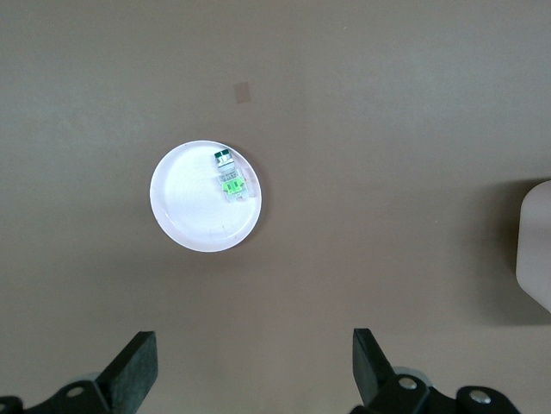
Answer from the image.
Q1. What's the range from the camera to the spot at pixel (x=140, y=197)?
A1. 568 mm

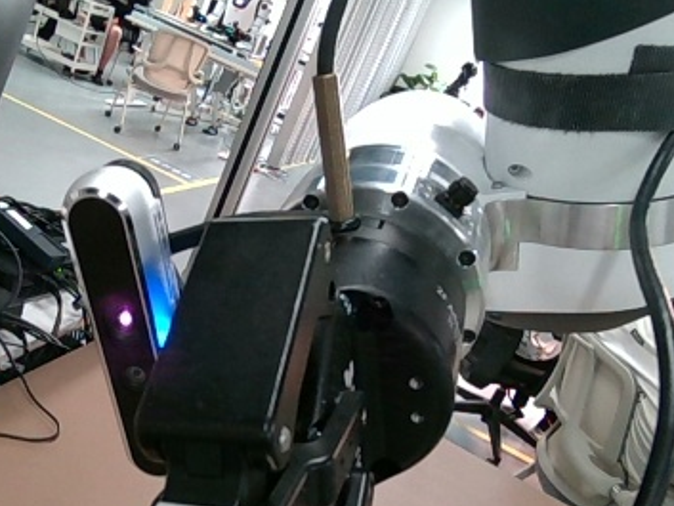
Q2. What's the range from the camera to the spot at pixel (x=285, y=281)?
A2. 159 mm

